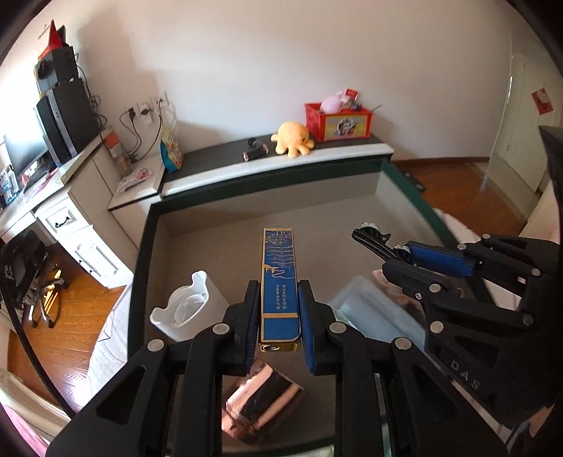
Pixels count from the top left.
Please work out how wide the blue box @ (x=279, y=281) is. Give it in cm. No need to be exact.
2
What's the distance from my viewpoint to the copper pack @ (x=260, y=401)? Give it in cm. No need to be exact.
10
Which of the blue box @ (x=279, y=281) and the storage box @ (x=147, y=246) is at the front, depth-wise?
blue box
